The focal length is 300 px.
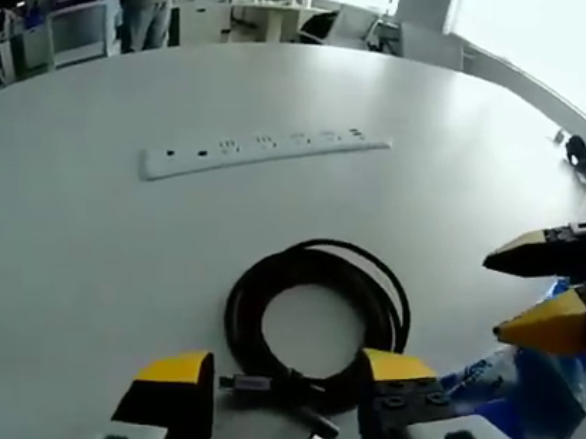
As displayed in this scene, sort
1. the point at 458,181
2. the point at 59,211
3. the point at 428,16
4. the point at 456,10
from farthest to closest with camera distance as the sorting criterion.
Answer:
1. the point at 428,16
2. the point at 456,10
3. the point at 458,181
4. the point at 59,211

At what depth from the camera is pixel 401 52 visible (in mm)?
1146

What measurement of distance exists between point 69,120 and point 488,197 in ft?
1.89

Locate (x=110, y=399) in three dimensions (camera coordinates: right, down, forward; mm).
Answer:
(-96, 96, 118)

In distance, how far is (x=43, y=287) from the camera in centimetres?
15.5

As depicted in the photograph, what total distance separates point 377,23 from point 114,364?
2660 millimetres

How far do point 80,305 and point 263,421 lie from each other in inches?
5.25

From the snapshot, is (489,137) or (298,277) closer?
(298,277)

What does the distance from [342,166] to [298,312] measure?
18.0cm

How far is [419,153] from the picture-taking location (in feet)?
1.22

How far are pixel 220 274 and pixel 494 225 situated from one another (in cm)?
28.9

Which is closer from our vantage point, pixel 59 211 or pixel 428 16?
pixel 59 211

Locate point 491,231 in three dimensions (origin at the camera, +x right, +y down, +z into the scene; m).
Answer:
(0.214, 0.011, 0.275)

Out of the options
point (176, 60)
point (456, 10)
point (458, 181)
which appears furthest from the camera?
point (456, 10)

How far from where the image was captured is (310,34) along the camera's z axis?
209.8 centimetres

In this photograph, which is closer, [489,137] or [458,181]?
[458,181]

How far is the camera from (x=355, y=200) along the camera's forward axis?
273mm

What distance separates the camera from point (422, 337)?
17.8 cm

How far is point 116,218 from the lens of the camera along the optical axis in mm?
212

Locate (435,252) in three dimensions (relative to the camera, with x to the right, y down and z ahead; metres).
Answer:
(0.123, 0.028, 0.238)

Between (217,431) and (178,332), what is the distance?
6.2 centimetres

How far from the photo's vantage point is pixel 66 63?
4.148 feet

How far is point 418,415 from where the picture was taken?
2.69 inches
